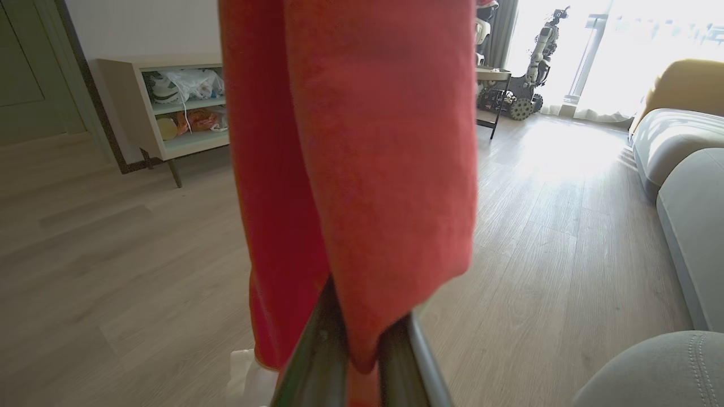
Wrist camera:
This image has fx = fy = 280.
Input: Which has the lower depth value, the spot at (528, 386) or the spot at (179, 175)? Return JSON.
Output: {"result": "spot at (528, 386)"}
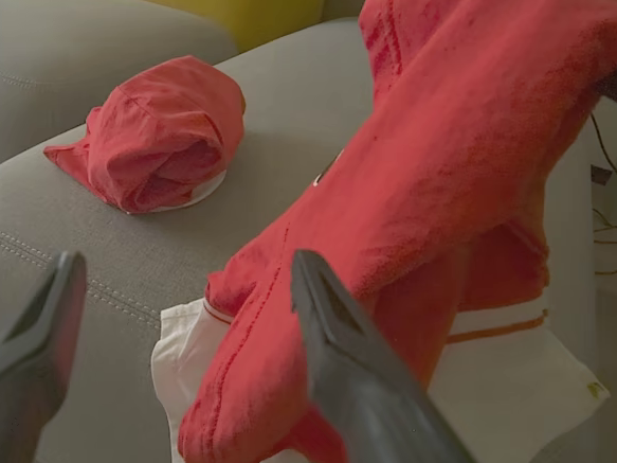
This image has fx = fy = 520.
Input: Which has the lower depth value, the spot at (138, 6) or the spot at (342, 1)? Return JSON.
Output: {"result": "spot at (138, 6)"}
